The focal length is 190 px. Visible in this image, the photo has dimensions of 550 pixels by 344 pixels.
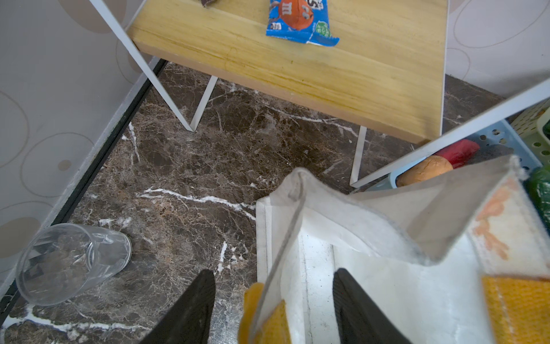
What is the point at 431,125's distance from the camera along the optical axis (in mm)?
169

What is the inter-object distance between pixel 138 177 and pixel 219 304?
0.22 meters

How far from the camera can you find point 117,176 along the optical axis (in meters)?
0.30

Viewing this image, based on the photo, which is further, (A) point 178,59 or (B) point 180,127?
(B) point 180,127

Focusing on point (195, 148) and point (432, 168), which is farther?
point (195, 148)

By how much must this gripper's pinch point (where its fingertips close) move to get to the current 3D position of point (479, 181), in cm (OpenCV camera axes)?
(11.7, -4.6, 1.4)

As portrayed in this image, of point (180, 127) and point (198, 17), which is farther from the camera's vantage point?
point (180, 127)

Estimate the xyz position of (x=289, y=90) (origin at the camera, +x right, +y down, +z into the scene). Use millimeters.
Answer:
(16, -67, 168)

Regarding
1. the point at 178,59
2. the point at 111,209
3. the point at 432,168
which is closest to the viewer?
the point at 178,59

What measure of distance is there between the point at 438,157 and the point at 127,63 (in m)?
0.54

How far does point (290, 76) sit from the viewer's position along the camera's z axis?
17.2cm

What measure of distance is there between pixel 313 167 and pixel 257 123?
0.399ft

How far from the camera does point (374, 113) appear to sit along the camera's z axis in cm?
16.9

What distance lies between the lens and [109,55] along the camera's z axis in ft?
1.04

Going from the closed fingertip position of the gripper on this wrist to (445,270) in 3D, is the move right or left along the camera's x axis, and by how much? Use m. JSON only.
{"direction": "right", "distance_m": 0.122}

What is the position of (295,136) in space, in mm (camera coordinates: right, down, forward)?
(41, -59, 338)

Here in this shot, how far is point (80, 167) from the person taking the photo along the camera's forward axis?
13.31 inches

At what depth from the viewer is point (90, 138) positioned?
13.32 inches

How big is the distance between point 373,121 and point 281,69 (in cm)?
9.2

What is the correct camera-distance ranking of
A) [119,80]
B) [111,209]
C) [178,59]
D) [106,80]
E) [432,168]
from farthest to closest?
[119,80] → [106,80] → [111,209] → [432,168] → [178,59]

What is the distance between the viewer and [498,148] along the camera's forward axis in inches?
11.12

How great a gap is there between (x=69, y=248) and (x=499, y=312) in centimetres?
42.1

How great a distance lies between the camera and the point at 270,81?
16.9 cm

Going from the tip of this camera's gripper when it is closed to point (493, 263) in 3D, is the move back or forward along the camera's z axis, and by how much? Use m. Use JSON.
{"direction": "forward", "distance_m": 0.021}

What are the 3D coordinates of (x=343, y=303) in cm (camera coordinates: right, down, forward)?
(3.1, 5.3, 8.4)

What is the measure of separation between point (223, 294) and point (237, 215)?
10.3cm

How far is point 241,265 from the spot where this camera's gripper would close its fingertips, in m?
0.20
